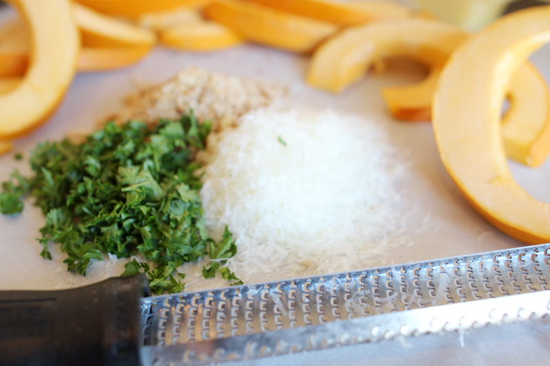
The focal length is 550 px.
I need the actual distance from the curved squash slice at (379, 47) to the bread crumb at (200, 98), not the on-screen one. Measure in centimetres. No need to be exact.
13 centimetres
How much is the distance from the grated parmesan cheese at (302, 191) to pixel (228, 274)? Measure in centimetres. No need to be exact.
My estimate is 5 centimetres.
farther from camera: the curved squash slice at (379, 47) than the bread crumb?
Yes
What distance is the grated parmesan cheese at (302, 191) from the camera at? Measure in centimetres. No need to be exact.
The grated parmesan cheese at (302, 191) sits about 26 centimetres away.
need distance pixel (80, 233) to pixel (251, 308)
Measure in centimetres. No need to be exact.
Around 9 centimetres.
How far does the camera sit from pixel (251, 308)? Measure in centimetres. No need to be exact.
Close to 21 centimetres.
What's the distance from my viewpoint to pixel (80, 233)? Measure in centimetres. No need to be exact.
Somewhere near 24 centimetres.
